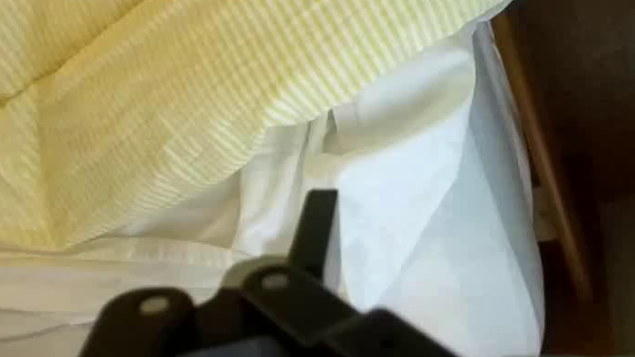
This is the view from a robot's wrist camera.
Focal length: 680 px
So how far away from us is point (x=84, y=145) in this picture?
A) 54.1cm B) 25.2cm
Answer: A) 54.1cm
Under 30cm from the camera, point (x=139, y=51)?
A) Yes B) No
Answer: B) No
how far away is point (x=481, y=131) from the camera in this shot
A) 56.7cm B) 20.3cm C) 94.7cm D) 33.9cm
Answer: A) 56.7cm
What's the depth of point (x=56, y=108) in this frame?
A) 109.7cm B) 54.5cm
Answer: B) 54.5cm
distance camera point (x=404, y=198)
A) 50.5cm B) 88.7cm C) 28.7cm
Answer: A) 50.5cm
